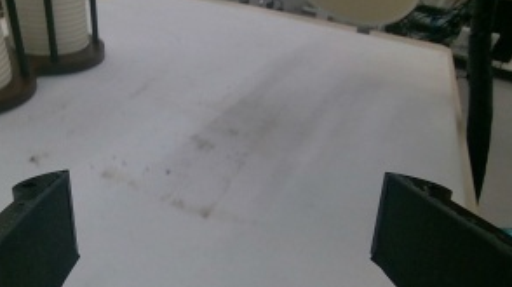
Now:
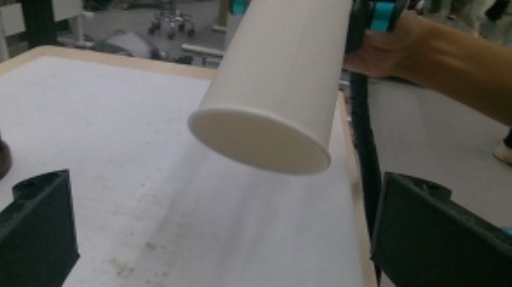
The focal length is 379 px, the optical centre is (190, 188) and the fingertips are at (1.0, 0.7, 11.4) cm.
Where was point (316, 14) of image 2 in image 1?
out of view
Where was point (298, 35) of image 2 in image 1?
out of view
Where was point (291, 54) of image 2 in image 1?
out of view
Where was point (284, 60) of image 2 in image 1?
out of view
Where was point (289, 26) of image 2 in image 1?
out of view
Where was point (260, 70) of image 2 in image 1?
out of view
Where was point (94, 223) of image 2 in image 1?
[178, 108]
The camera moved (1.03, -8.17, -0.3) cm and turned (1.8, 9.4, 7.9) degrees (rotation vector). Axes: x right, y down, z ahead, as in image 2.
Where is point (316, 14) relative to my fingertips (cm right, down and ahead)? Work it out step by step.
Match in image 1: out of view, so can't triangulate
Depth ~ 18.2 cm
Right of the camera = (x - centre x) * depth / focal length = (316 - 190) * 18.2 / 379 = 6.1 cm
Down from the camera = (y - centre y) * depth / focal length = (14 - 188) * 18.2 / 379 = -8.4 cm
From the fingertips = (right, down, depth) - fingertips = (6.1, -8.4, 18.2) - (1.0, 0.7, 11.4) = (5.1, -9.1, 6.8) cm
Between the fingers? no
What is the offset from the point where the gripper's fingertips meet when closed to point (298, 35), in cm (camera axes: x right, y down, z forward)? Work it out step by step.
Match in image 1: out of view, so can't triangulate
Depth ~ 17.3 cm
Right of the camera = (x - centre x) * depth / focal length = (298 - 190) * 17.3 / 379 = 4.9 cm
Down from the camera = (y - centre y) * depth / focal length = (35 - 188) * 17.3 / 379 = -7.0 cm
From the fingertips = (right, down, depth) - fingertips = (4.9, -7.0, 17.3) - (1.0, 0.7, 11.4) = (3.9, -7.7, 5.9) cm
Between the fingers? no
